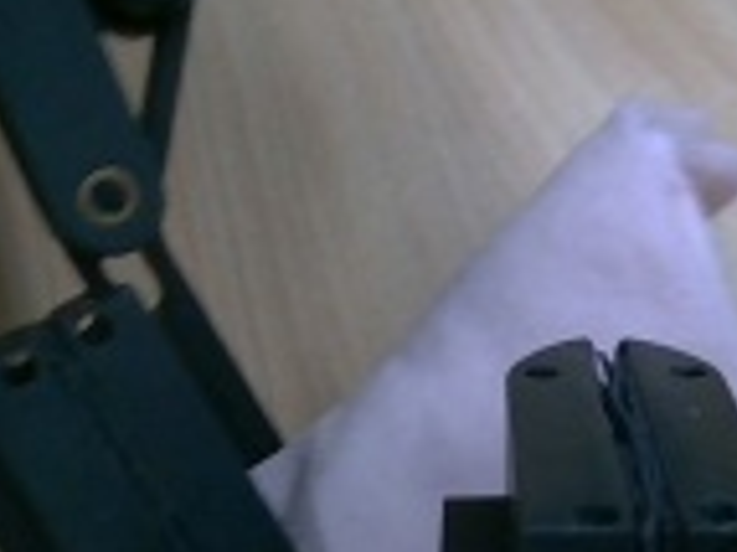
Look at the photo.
Input: how far away is the spot at (7, 224) from the camera in this shot
(in inches) Answer in JSON.
Output: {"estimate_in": 6.7}
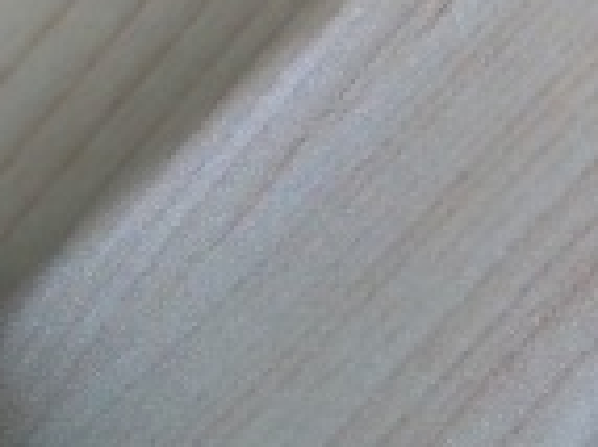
Input: how far away is the spot at (478, 236) from the camera in this shot
(in inches) Answer in JSON.
Output: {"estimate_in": 3.9}
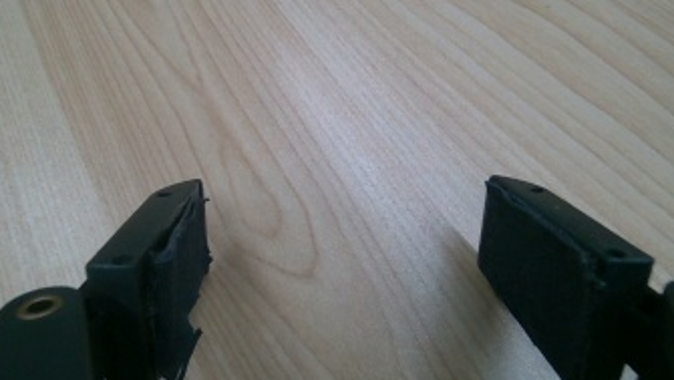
Input: how far away is the spot at (644, 67) from the camera in this shot
(in inches) Answer in JSON.
Output: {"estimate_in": 5.6}
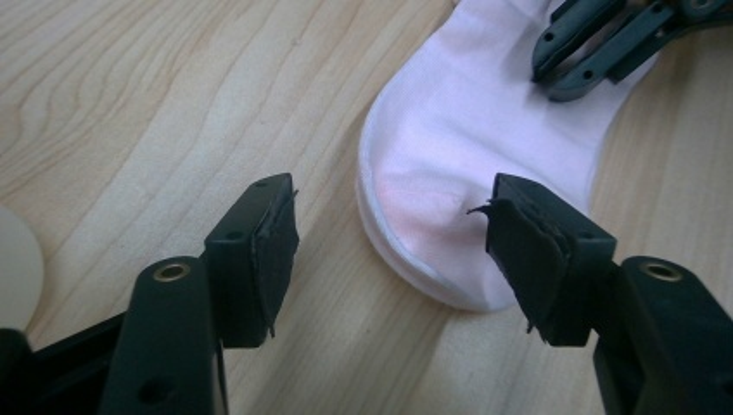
Input: how far away is the spot at (403, 306) from the camera in this shot
(in inches) Answer in JSON.
Output: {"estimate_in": 4.4}
